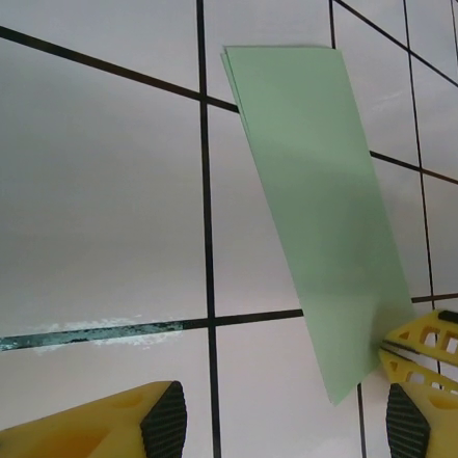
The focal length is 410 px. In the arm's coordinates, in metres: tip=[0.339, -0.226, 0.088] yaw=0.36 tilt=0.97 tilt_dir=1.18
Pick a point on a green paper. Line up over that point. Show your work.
Green paper: at (293, 92)
Going straight down, the gripper lands at: (132, 374)
Offset right in the image ≈ 0.080 m
Offset up in the image ≈ 0.145 m
Image right, in the arm's axes = (cos(yaw), sin(yaw)) = (cos(0.36), sin(0.36)) = (0.936, 0.352)
Image up, in the arm's axes = (-sin(yaw), cos(yaw)) = (-0.352, 0.936)
Move = offset right × image right + offset up × image up = 0.080 × (0.936, 0.352) + 0.145 × (-0.352, 0.936) = (0.024, 0.164) m
New position = tip + move = (0.339, -0.226) + (0.024, 0.164) = (0.363, -0.062) m
Distance to move = √(0.024² + 0.164²) = 0.166 m
Lined up before moving (within 0.02 m)? 0.166 ≥ 0.02, so no
